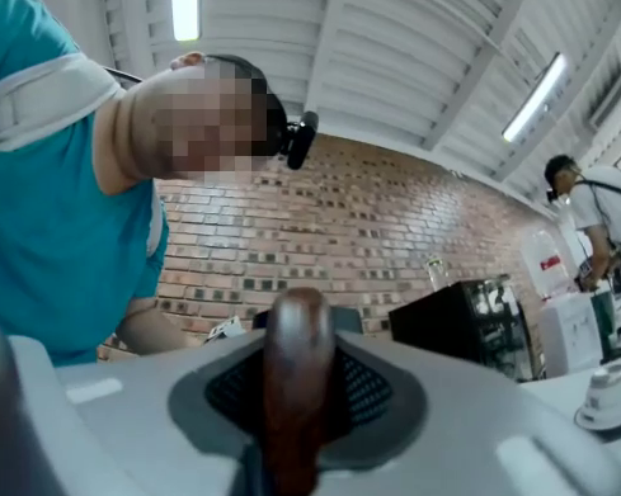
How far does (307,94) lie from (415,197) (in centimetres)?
124.7

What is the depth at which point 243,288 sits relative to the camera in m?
0.75

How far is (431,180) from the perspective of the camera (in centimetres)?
152.6

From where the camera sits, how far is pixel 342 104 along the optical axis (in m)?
1.64

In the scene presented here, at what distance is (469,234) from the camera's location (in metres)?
1.30

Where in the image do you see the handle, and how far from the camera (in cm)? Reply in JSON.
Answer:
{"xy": [299, 354], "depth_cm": 8.2}

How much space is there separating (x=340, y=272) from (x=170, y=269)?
76.1cm

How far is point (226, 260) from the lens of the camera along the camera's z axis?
787 mm

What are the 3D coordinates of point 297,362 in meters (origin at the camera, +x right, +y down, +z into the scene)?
(-0.005, 0.052, 0.080)

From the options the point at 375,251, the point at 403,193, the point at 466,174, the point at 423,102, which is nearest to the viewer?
the point at 375,251

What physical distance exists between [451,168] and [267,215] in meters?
2.17

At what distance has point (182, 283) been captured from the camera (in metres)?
0.69

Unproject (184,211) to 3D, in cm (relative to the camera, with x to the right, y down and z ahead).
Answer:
(-63.7, -18.3, 84.8)

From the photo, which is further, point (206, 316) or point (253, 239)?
point (253, 239)

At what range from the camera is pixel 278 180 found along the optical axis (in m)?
1.08

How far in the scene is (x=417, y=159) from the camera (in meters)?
1.67

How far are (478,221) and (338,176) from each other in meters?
1.39

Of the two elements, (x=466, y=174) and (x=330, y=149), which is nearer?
(x=330, y=149)
